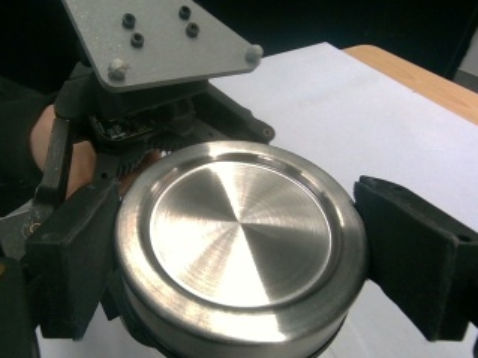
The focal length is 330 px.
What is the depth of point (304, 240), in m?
0.082
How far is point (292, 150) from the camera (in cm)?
36.8
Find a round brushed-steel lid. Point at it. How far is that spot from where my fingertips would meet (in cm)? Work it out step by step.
Where the fingertips would meet: pixel (233, 196), depth ≈ 11.2 cm
Round brushed-steel lid: pixel (241, 250), depth ≈ 8.0 cm
Forward = object depth - fingertip depth = 8.0 - 11.2 = -3.2 cm
Right of the fingertips ≈ 0.0 cm
Down from the fingertips ≈ 1.1 cm
Total distance = √(forward² + right² + down²) = √((-3.2)² + 0.0² + 1.1²) = 3.4 cm
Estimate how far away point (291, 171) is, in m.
0.096
